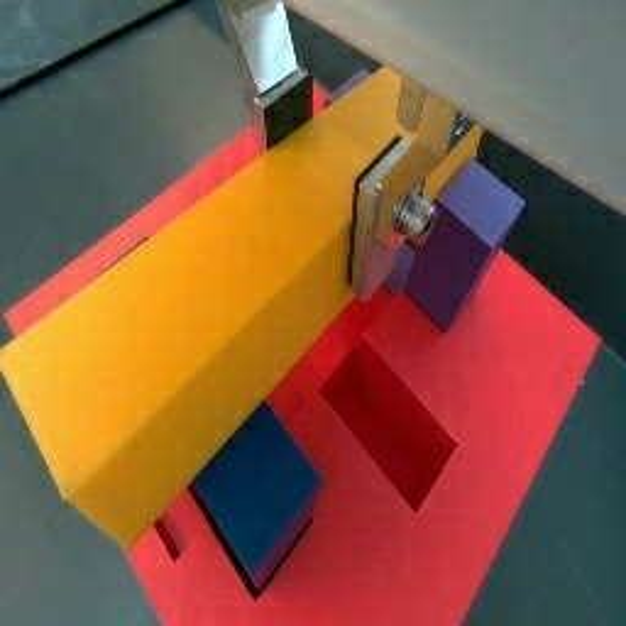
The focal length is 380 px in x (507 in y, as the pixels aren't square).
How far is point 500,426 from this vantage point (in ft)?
0.613

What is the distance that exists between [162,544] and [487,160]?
0.275 meters

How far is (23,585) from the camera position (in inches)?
7.72

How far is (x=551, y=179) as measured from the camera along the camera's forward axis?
0.251 m

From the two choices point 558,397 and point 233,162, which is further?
point 233,162

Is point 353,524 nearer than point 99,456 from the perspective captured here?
No

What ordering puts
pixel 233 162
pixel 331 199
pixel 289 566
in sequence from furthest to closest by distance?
1. pixel 233 162
2. pixel 289 566
3. pixel 331 199

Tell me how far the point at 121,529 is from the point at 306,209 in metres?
0.083

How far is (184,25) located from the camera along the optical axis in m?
0.399

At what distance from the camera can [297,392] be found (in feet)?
0.655

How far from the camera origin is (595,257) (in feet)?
0.827

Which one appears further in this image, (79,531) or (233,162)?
(233,162)

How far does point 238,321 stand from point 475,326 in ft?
0.518

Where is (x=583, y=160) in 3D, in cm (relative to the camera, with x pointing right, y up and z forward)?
(3.7, 1.5, 5.1)

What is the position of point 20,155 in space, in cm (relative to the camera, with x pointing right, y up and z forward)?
(-23.7, 9.8, 31.4)

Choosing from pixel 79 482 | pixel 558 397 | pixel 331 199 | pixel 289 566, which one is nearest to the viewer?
pixel 79 482

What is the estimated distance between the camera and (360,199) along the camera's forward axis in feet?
0.356

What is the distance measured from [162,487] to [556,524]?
0.232m

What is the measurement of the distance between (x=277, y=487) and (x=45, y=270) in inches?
9.58

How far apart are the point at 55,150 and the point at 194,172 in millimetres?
163

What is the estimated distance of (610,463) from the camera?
24.0 cm

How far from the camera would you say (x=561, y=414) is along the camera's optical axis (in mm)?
191

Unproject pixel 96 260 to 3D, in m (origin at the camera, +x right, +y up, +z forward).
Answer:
(-0.118, 0.022, 0.213)
